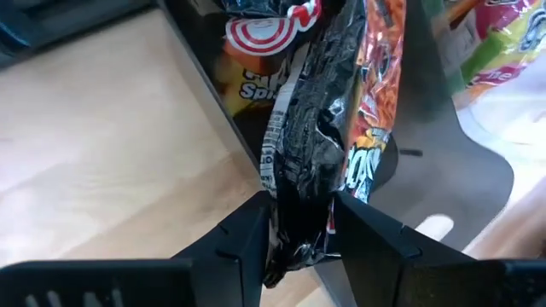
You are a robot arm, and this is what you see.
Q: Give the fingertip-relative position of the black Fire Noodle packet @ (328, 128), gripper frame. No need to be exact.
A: Right by 0 inches, up by 1 inch and forward by 0 inches.
